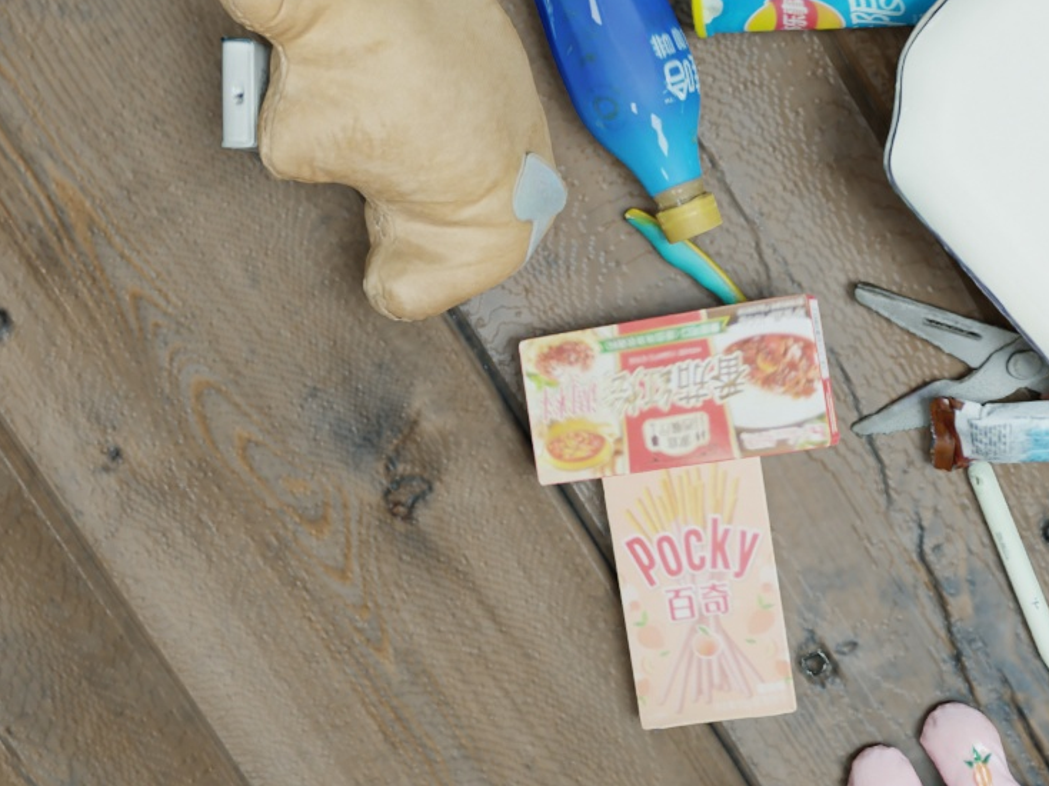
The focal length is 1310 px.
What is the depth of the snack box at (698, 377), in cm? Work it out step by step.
Edges: (527, 412), (828, 365)
Physical span ≈ 15.1 cm
Span in the image = √((828 − 527)² + (412 − 365)²) = 305 px
Depth = focal length × physical span / span in the image = 1310 × 15.1 / 305 = 64.9 cm
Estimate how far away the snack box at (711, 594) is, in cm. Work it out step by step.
Edges: (680, 467), (720, 721)
Physical span ≈ 13.6 cm
Span in the image = √((720 − 680)² + (721 − 467)²) = 257 px
Depth = focal length × physical span / span in the image = 1310 × 13.6 / 257 = 69.3 cm
